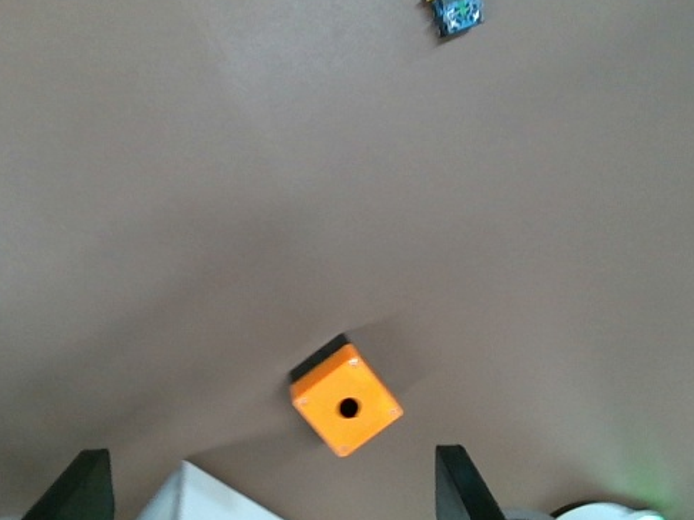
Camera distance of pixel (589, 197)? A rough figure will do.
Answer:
~574 mm.
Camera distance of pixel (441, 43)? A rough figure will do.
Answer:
~510 mm.
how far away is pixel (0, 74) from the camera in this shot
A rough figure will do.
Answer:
~447 mm.
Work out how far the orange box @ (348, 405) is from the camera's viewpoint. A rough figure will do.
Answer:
~521 mm.
